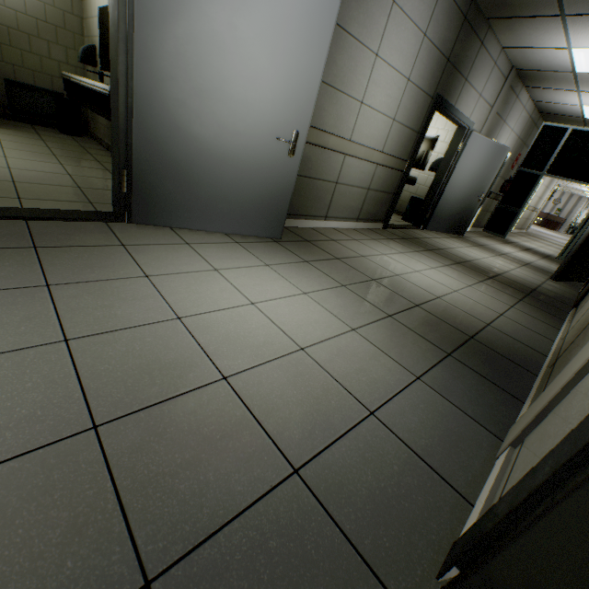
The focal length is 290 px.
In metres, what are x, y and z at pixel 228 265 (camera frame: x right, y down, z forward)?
(-0.53, -0.23, 2.39)

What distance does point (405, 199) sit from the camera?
25.1 ft

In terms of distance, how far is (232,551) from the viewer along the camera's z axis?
81 centimetres

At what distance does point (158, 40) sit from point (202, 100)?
418 mm

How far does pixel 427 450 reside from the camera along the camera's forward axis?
50.7 inches

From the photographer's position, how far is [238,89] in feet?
7.72

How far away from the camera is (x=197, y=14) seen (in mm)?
2025

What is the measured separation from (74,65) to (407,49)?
580cm

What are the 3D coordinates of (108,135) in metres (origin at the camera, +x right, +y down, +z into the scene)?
(-3.23, -2.75, 5.10)

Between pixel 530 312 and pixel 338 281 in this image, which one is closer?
pixel 338 281

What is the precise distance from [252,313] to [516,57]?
6970 mm

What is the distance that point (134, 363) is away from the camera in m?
1.28

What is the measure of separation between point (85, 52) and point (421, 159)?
23.0 ft

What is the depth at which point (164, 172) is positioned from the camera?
95.8 inches

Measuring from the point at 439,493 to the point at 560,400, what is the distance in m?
0.60

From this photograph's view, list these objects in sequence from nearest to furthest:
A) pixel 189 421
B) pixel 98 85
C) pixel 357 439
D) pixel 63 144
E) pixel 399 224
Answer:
1. pixel 189 421
2. pixel 357 439
3. pixel 98 85
4. pixel 63 144
5. pixel 399 224

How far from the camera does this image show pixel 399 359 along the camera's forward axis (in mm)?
1854

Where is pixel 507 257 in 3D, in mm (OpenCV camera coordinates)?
(4714, -825, 6516)

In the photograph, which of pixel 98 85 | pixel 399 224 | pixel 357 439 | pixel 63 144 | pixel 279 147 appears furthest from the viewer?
pixel 399 224

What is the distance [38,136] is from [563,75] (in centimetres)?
914

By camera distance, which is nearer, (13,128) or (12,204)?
(12,204)

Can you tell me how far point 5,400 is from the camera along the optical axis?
1.00 m

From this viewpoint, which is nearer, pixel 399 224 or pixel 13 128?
pixel 13 128
